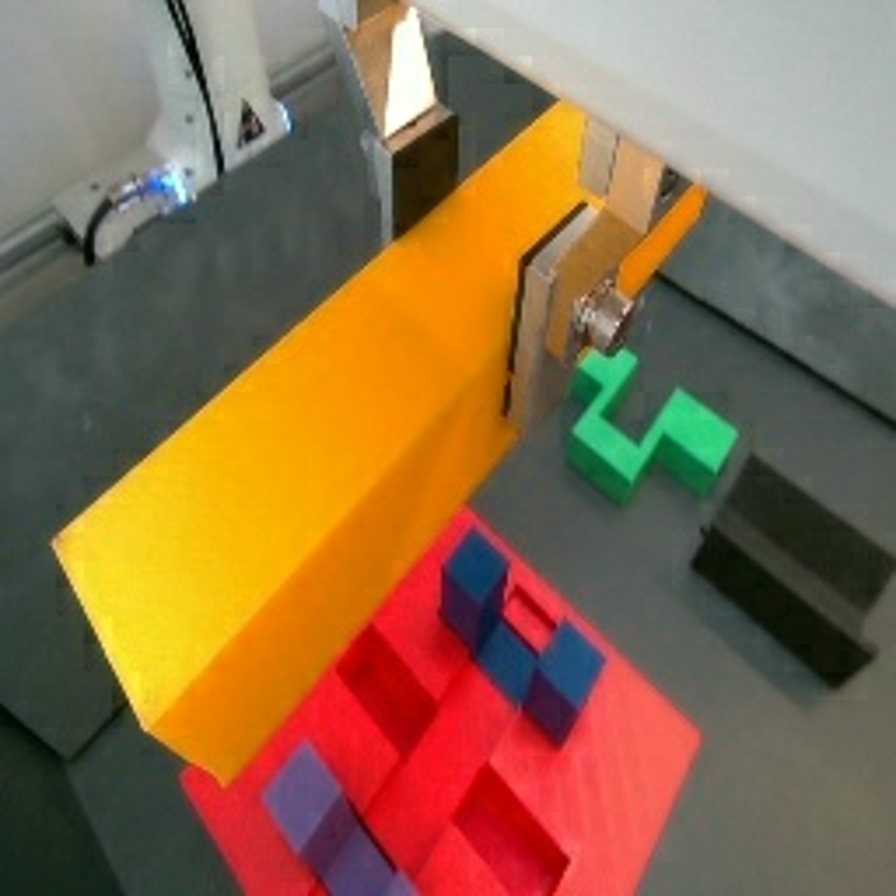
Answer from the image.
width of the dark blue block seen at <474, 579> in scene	4.9 cm
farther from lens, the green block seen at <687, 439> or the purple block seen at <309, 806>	The green block
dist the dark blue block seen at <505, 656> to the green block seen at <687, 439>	23.1 cm
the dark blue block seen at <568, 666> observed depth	30.5 cm
